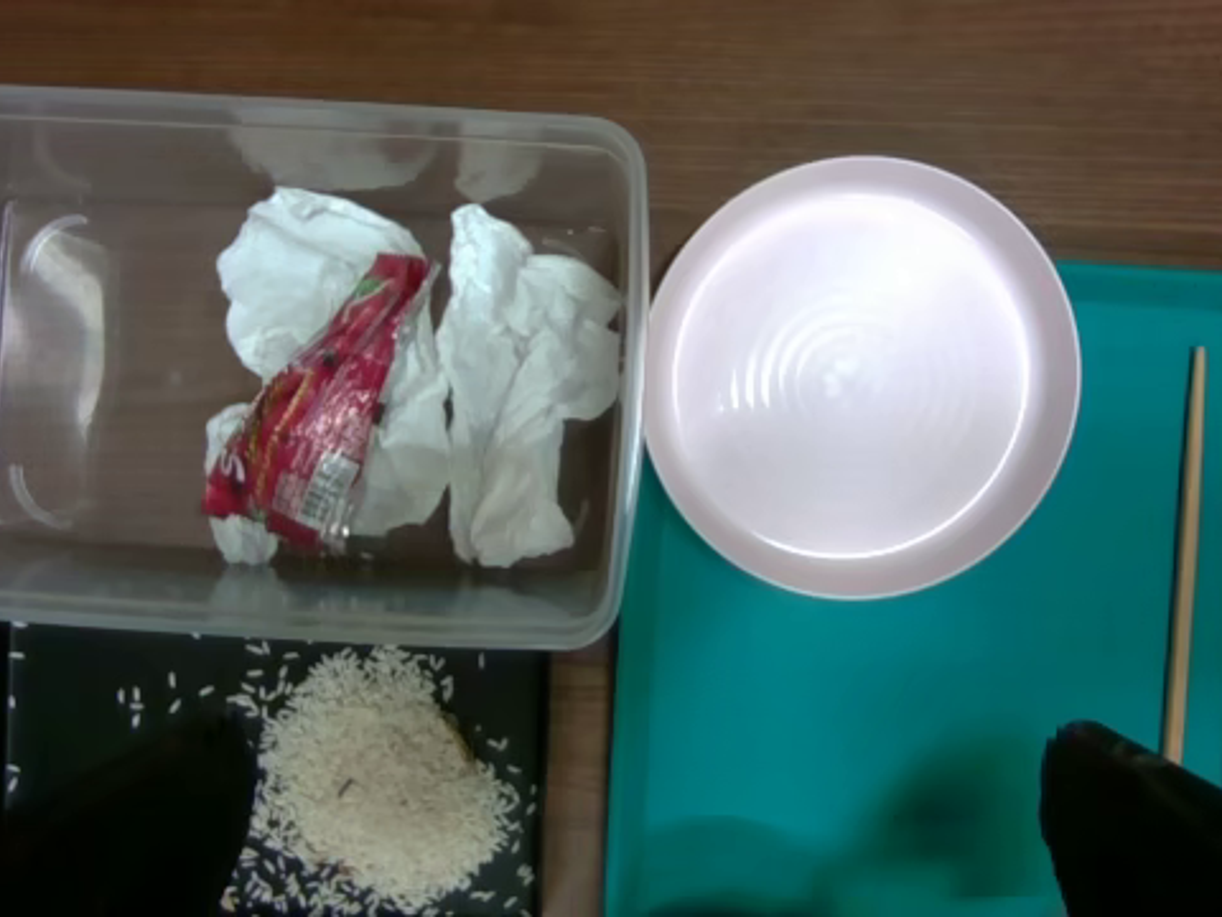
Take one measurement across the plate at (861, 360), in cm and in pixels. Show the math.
True size ≈ 18.8 cm
Edge pixels: (861, 159), (861, 597)
Size in the image = 597 - 159 = 438 px
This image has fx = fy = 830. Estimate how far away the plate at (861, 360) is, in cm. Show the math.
Depth = focal length × true size / size in the image = 830 × 18.8 / 438 = 35.6 cm
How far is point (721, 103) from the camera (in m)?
0.383
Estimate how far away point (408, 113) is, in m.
0.288
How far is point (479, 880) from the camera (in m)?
0.377
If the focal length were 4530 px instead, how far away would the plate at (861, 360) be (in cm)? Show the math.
Depth = focal length × true size / size in the image = 4530 × 18.8 / 438 = 194.4 cm
